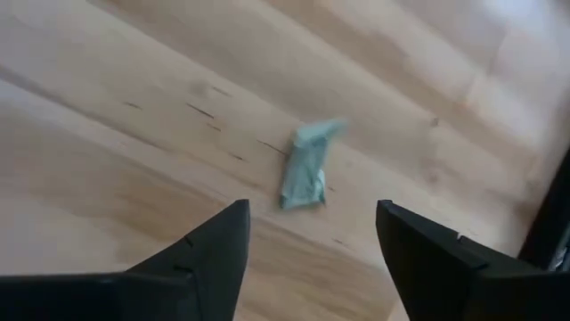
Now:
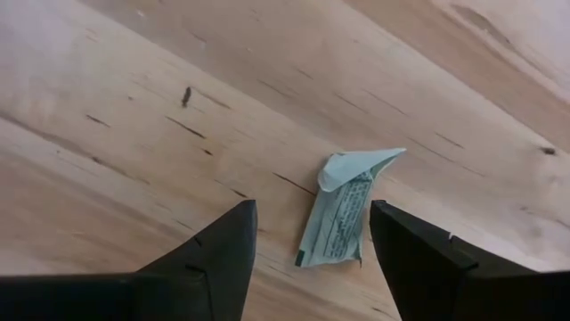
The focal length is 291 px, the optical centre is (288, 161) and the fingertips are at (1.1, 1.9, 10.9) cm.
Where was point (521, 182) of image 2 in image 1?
[420, 143]
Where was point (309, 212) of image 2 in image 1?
[286, 168]
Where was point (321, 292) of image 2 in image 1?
[298, 230]
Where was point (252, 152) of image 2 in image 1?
[246, 127]
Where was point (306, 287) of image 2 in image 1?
[287, 226]
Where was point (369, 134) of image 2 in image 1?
[319, 110]
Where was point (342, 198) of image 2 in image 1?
[309, 157]
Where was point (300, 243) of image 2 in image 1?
[281, 192]
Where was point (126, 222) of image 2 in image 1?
[157, 183]
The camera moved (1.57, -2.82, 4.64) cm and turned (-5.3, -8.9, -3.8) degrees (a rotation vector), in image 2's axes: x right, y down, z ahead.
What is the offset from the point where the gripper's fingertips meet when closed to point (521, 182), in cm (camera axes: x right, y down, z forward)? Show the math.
Match in image 1: (420, 143)
Lens distortion: small
With the camera's turn undone = (420, 143) rotated by (5.3, 8.9, 3.8) degrees = (483, 124)
Shift in y = 124 - 182 = -58 px
Pixels from centre = 124 - 161 = -37 px
Depth = (focal length * move down - pixels from centre * move ahead) / shift = (291 * (-2.82) - (-37) * 4.64) / (-58) = (-820.62 - (-171.68)) / (-58) = -648.94 / (-58) = 11.2 cm
Right of the camera = (x - centre x) * depth / focal length = (521 - 288) * 11.2 / 291 = 9.0 cm
Down from the camera = (y - centre y) * depth / focal length = (182 - 161) * 11.2 / 291 = 0.8 cm
From the fingertips = (right, down, depth) - fingertips = (9.0, 0.8, 11.2) - (1.1, 1.9, 10.9) = (7.9, -1.1, 0.3) cm
Would the fingertips close on that exact spot? no
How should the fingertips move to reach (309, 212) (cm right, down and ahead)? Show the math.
Match in image 1: (286, 168)
Lens distortion: small
With the camera's turn undone = (286, 168) rotated by (5.3, 8.9, 3.8) degrees = (332, 142)
Shift in y = 142 - 212 = -70 px
Pixels from centre = 142 - 161 = -19 px
Depth = (focal length * move down - pixels from centre * move ahead) / shift = (291 * (-2.82) - (-19) * 4.64) / (-70) = (-820.62 - (-88.16)) / (-70) = -732.46 / (-70) = 10.5 cm
Right of the camera = (x - centre x) * depth / focal length = (309 - 288) * 10.5 / 291 = 0.8 cm
Down from the camera = (y - centre y) * depth / focal length = (212 - 161) * 10.5 / 291 = 1.8 cm
From the fingertips = (right, down, depth) - fingertips = (0.8, 1.8, 10.5) - (1.1, 1.9, 10.9) = (-0.3, -0.1, -0.4) cm
Would the fingertips close on that exact spot? yes
